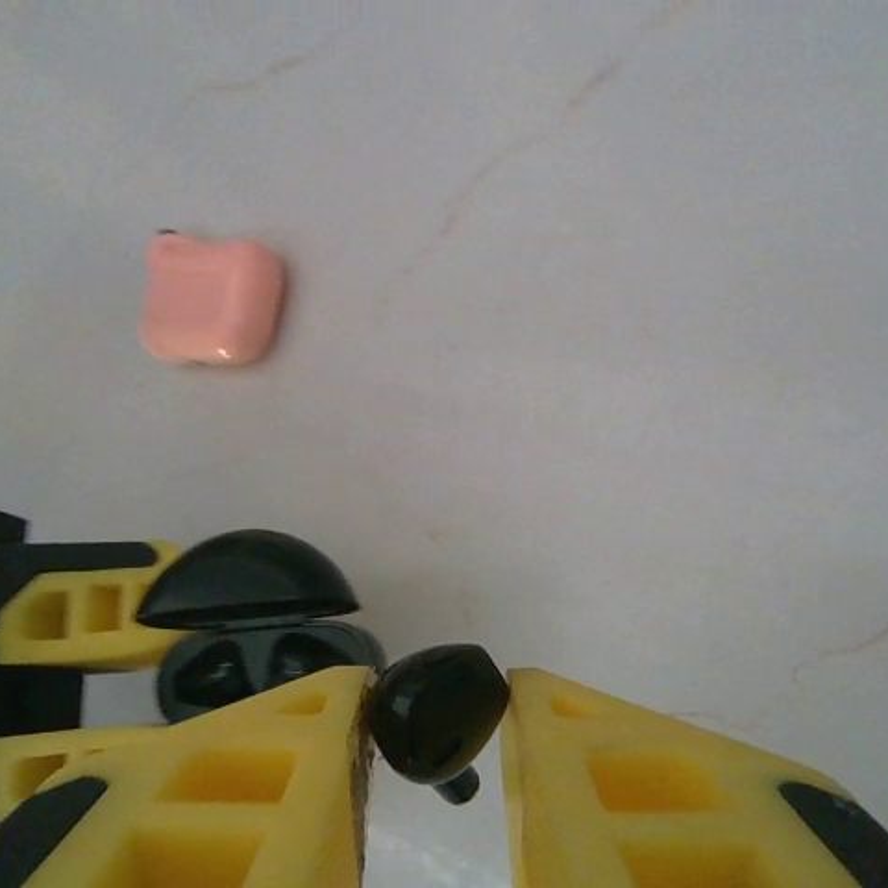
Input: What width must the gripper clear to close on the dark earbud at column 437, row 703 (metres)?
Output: 0.016 metres
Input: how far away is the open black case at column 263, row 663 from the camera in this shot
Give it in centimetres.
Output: 14.8 centimetres
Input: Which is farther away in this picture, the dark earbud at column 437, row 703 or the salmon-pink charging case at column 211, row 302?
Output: The salmon-pink charging case
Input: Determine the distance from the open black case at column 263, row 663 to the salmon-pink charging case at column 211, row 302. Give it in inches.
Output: 5.7 inches
